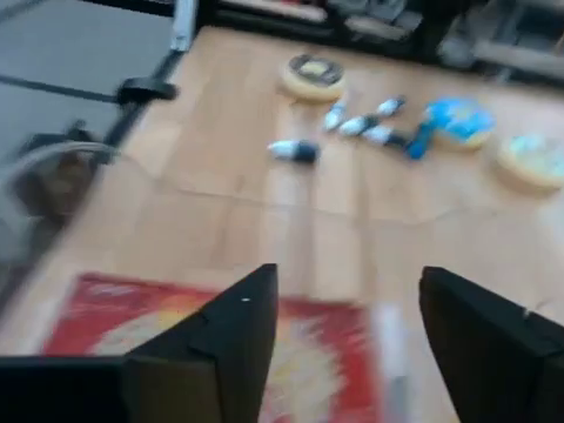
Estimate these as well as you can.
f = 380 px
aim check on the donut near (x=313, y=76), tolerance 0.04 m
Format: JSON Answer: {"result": false}
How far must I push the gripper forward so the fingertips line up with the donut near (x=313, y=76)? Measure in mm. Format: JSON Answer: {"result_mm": 406}
